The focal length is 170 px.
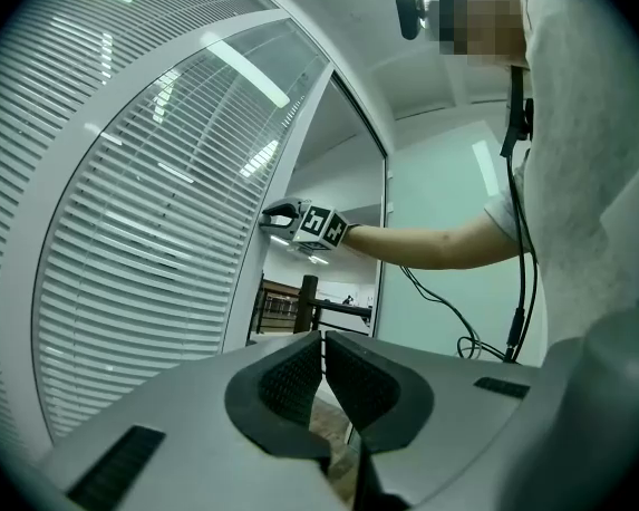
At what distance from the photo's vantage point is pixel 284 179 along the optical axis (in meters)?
0.456

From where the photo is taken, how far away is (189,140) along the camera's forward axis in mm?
277

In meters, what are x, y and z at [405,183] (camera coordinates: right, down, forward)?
(0.626, -0.525, 1.090)

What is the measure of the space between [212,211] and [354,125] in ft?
9.046

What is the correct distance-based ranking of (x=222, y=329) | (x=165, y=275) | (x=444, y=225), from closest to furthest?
(x=165, y=275)
(x=222, y=329)
(x=444, y=225)

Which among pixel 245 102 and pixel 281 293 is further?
pixel 281 293

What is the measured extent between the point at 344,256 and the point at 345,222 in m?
4.127

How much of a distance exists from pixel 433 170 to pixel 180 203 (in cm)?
137.2

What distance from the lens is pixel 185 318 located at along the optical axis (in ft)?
0.944

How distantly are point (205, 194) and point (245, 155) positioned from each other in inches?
5.98

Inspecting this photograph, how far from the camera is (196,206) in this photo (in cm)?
31.2

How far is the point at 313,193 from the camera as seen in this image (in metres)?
2.536

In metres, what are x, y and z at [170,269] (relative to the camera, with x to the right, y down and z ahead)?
(-0.298, 0.029, 0.273)

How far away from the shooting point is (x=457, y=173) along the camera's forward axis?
841 mm

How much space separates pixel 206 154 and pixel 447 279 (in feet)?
3.657

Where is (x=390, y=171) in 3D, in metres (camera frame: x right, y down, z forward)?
(0.572, -0.676, 1.202)

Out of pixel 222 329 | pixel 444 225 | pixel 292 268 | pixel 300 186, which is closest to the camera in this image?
pixel 222 329

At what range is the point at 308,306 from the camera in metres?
1.978

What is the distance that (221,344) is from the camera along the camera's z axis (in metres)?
0.328

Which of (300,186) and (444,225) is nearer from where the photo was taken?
(444,225)

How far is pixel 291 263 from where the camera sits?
5021 millimetres

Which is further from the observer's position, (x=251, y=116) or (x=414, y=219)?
(x=414, y=219)

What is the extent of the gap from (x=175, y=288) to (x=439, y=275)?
1.087 metres
